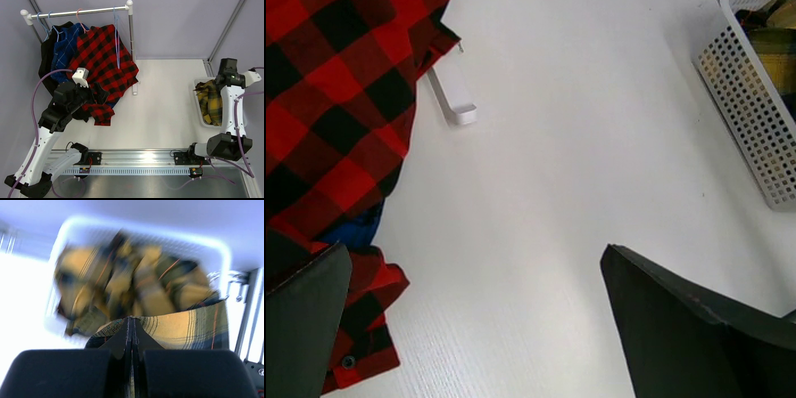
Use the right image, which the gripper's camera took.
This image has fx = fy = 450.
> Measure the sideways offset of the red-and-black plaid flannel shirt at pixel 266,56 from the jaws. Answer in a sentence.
Lining my fingers up with the red-and-black plaid flannel shirt at pixel 266,56 takes a sideways move of 7.6 inches to the left.
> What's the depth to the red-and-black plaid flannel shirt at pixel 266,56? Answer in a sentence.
The red-and-black plaid flannel shirt at pixel 266,56 sits 15.4 inches from the camera.
